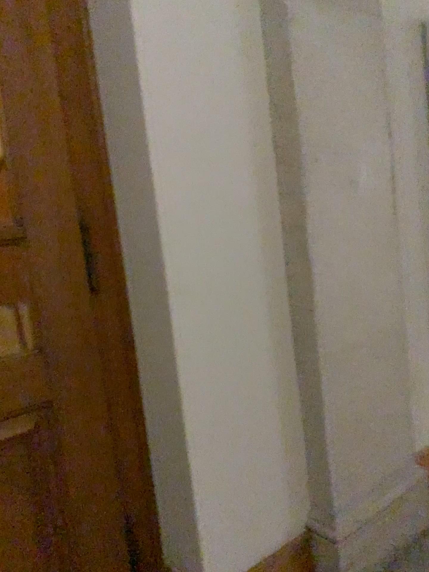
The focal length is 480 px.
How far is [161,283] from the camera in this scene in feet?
4.59

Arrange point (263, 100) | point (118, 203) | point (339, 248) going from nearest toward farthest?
1. point (118, 203)
2. point (263, 100)
3. point (339, 248)

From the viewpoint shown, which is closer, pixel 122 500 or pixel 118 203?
pixel 118 203

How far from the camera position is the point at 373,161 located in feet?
6.02

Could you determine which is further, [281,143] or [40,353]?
[281,143]

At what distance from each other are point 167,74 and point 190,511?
133 cm

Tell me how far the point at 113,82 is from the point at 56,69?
19 centimetres

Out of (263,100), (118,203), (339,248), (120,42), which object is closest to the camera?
(120,42)

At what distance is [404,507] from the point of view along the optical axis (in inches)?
77.7

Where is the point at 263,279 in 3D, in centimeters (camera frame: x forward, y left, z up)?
(165, -17, 0)

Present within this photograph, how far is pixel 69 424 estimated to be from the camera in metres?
1.47

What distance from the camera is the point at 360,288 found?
71.3 inches

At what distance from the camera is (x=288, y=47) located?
153 centimetres

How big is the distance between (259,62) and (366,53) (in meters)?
0.50

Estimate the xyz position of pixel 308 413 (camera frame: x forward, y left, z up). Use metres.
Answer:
(1.67, -0.33, -0.47)

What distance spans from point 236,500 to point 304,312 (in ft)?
2.18

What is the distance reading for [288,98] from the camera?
1550 millimetres

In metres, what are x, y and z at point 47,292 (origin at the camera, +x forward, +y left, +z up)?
(1.41, 0.49, -0.04)

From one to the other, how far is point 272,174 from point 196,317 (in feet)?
1.85

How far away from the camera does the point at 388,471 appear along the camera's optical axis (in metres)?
1.94

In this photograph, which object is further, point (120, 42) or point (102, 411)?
point (102, 411)

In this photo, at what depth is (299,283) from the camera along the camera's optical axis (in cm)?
162

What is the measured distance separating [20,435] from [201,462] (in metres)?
0.55
